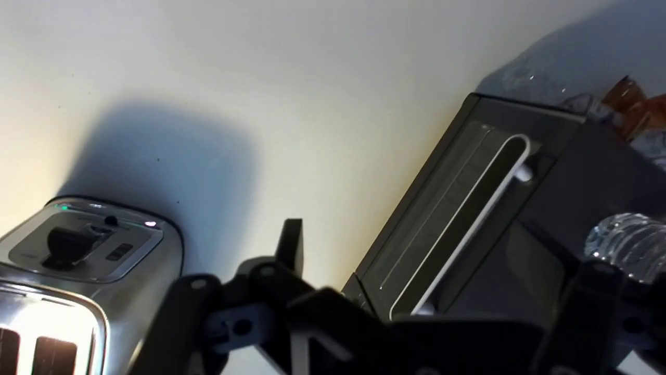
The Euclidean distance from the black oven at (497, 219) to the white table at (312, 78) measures 27 centimeters.
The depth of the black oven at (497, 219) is 34 centimeters.
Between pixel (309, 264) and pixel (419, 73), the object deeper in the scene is pixel (309, 264).
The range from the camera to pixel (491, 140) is 41 centimeters.
